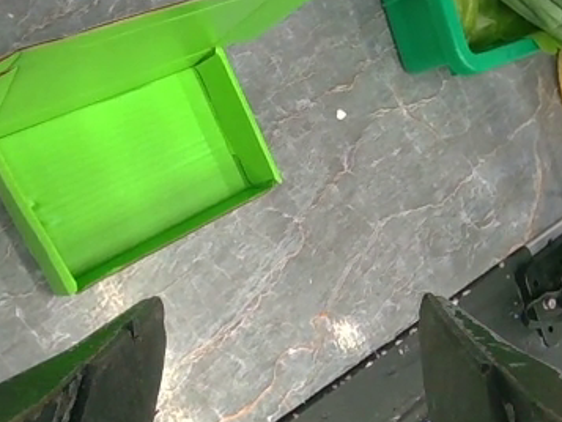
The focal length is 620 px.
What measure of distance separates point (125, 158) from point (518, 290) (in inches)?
12.75

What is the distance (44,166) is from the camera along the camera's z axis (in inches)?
11.87

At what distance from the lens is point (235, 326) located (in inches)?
13.71

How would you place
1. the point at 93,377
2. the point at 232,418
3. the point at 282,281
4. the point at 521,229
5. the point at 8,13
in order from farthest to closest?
1. the point at 521,229
2. the point at 282,281
3. the point at 232,418
4. the point at 8,13
5. the point at 93,377

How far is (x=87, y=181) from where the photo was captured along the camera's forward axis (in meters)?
0.311

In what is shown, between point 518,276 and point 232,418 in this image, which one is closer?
point 232,418

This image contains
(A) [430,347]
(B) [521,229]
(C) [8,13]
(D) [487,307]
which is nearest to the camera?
(A) [430,347]

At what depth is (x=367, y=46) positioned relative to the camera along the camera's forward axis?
0.421 m

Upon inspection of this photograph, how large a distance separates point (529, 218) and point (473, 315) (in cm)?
10.6

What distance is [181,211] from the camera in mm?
336

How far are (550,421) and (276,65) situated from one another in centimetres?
32.9

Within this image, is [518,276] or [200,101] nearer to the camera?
[200,101]

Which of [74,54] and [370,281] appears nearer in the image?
[74,54]

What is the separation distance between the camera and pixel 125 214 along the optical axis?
319 millimetres

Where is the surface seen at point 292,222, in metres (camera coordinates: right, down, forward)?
(0.007, 0.007, 0.374)

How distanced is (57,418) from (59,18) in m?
0.275

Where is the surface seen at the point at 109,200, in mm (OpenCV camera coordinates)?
(-87, -5, 316)

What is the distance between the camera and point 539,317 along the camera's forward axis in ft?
1.557

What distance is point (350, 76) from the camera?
41.0 centimetres

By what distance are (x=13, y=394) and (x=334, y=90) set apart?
0.339m

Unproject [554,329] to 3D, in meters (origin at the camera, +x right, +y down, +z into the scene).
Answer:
(0.221, 0.096, 0.487)

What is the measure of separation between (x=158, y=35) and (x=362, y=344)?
0.793ft

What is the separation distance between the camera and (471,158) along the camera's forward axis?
46.6cm
